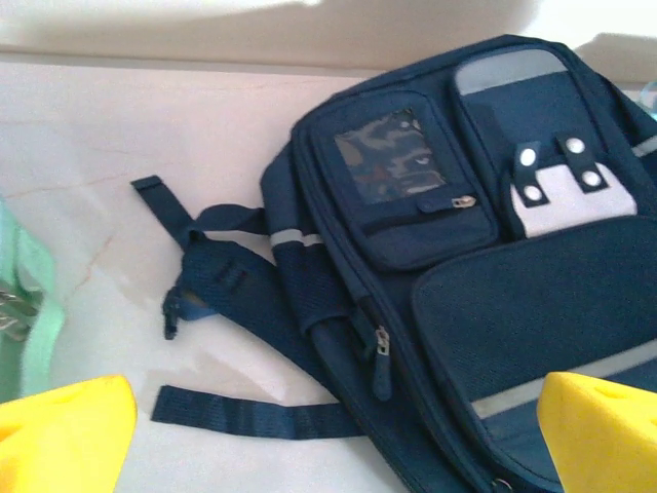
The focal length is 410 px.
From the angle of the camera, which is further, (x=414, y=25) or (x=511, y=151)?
(x=414, y=25)

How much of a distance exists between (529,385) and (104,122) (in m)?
0.442

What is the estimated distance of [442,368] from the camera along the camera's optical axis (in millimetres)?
242

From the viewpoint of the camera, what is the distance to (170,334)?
0.305 metres

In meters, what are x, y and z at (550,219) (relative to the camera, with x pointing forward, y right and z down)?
(0.325, 0.180, -0.022)

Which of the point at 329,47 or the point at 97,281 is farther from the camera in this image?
the point at 329,47

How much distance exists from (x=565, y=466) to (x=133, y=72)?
0.516 meters

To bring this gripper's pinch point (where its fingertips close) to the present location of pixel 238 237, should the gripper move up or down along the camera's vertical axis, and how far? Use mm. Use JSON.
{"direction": "up", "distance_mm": 42}

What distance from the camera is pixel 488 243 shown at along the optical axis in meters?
0.312

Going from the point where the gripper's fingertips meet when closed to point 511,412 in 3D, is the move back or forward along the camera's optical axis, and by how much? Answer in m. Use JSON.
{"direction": "forward", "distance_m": 0.135}

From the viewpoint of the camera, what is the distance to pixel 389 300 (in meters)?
0.285

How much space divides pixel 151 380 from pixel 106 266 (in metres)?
0.106

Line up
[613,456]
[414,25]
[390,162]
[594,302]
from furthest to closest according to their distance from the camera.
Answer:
[414,25]
[390,162]
[594,302]
[613,456]

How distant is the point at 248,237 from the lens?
355 millimetres

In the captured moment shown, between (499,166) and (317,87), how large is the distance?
0.798 feet

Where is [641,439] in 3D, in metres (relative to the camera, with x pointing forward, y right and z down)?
(0.064, 0.050, 0.031)

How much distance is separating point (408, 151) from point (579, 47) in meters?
0.397

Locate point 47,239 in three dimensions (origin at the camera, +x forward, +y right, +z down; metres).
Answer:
(0.339, -0.239, -0.005)

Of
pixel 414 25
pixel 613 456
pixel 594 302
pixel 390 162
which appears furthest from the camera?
pixel 414 25

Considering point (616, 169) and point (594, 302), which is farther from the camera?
point (616, 169)

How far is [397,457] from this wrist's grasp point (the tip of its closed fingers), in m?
0.188

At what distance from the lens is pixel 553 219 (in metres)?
0.325

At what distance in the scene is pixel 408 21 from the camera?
494mm

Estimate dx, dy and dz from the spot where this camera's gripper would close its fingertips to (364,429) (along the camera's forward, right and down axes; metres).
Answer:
(0.172, 0.022, 0.087)

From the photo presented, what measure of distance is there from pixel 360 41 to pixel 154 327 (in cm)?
41.6

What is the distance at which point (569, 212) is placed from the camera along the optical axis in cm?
33.1

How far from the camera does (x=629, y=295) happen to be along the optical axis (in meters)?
0.279
